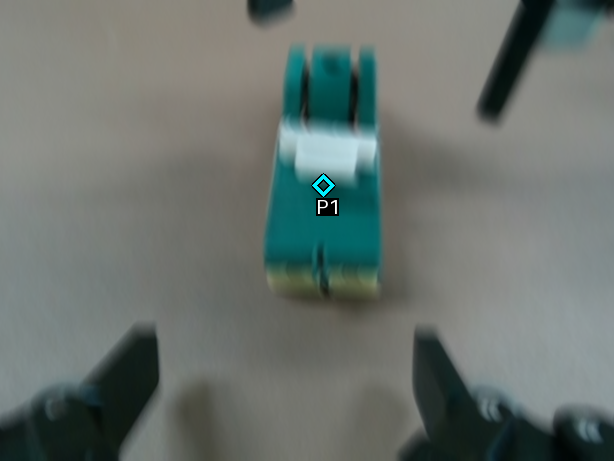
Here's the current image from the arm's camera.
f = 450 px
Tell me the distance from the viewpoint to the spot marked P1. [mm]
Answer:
179 mm.
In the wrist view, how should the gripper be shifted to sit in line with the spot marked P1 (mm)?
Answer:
Right: 14 mm and up: 62 mm.
